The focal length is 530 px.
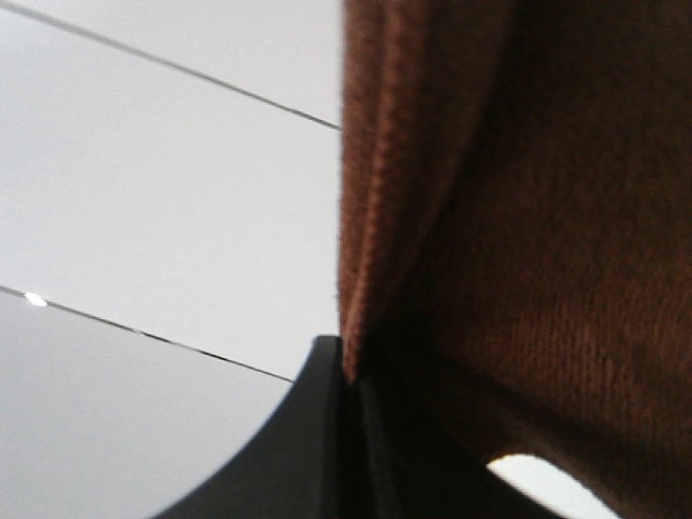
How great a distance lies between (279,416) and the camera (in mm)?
84

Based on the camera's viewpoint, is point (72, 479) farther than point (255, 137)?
Yes

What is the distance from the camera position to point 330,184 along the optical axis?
0.627m

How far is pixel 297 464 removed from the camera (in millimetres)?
71

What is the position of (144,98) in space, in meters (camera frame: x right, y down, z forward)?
(-0.220, -0.151, 0.592)

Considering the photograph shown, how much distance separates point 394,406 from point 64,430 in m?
0.772

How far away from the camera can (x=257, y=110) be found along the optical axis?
59.8 cm

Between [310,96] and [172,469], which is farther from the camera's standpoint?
[172,469]

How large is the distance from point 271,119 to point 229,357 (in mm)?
311

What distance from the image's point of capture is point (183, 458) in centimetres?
73.9

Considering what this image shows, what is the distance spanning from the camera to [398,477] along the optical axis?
6.7 centimetres

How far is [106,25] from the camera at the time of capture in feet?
1.861

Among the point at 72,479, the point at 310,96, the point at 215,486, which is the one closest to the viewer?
the point at 215,486

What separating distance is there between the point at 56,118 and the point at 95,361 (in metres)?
0.305

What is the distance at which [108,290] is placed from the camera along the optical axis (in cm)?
66.3

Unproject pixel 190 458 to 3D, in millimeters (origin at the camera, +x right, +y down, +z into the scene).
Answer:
(-210, 307, 740)

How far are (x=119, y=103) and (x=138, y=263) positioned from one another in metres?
0.189
